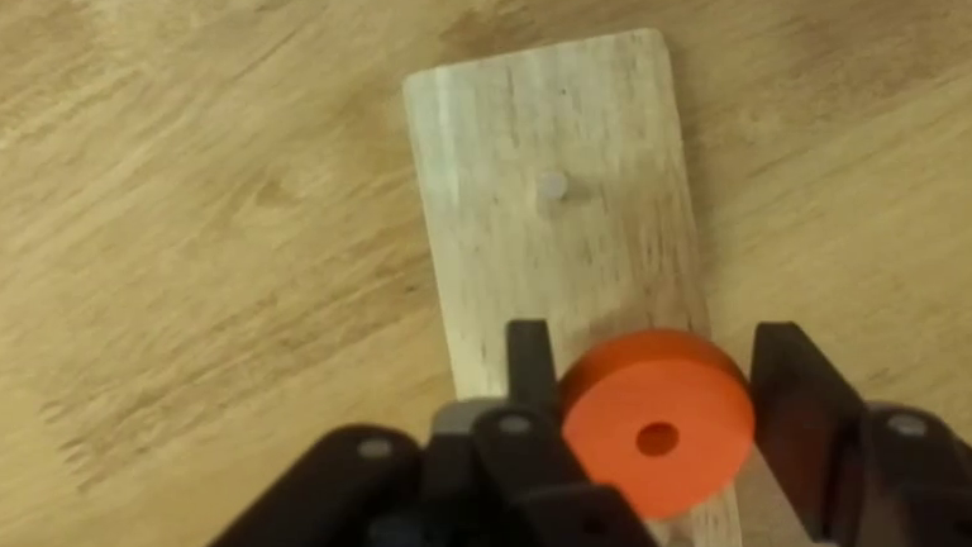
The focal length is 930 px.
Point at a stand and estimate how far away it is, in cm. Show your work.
Pixel: (554, 281)
Endpoints: (428, 237), (690, 190)
Apparent size = √((690 - 428)² + (237 - 190)²) = 266 px
Physical size ≈ 5.3 cm
Distance = focal length × physical size / apparent size = 930 × 5.3 / 266 = 18.5 cm
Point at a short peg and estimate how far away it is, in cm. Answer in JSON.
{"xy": [551, 188], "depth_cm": 18.2}
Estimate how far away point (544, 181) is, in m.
0.182
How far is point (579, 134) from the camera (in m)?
0.181
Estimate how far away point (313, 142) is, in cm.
20.1
